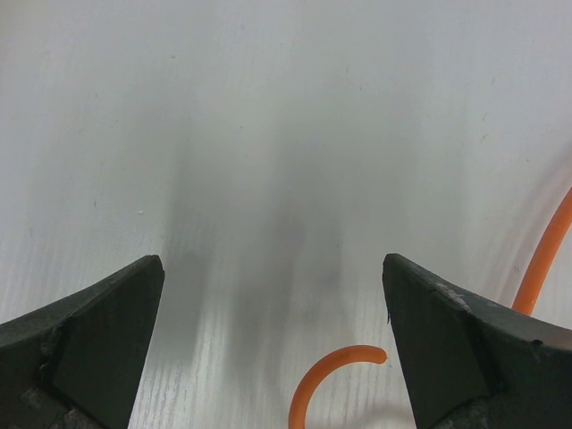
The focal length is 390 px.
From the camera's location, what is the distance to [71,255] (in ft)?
0.593

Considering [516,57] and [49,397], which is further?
[516,57]

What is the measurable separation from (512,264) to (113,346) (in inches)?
7.39

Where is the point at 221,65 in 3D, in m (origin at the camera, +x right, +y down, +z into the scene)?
(-0.034, -0.077, 0.200)

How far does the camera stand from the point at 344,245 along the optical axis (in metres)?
0.192

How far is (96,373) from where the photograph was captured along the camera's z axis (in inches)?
3.62

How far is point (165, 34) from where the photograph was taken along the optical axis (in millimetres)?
200

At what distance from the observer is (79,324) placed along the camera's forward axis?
84 mm

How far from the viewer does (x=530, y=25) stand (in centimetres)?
21.7

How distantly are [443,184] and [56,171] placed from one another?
0.637ft

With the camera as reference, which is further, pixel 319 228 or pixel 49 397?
pixel 319 228

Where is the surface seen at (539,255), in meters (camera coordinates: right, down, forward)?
(0.125, 0.020, 0.192)

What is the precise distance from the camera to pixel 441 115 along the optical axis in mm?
206

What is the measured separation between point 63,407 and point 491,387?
0.284ft

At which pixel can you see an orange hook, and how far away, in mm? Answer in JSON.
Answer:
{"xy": [334, 366], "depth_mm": 177}

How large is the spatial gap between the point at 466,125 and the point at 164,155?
0.517 feet

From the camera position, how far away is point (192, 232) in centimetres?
18.7
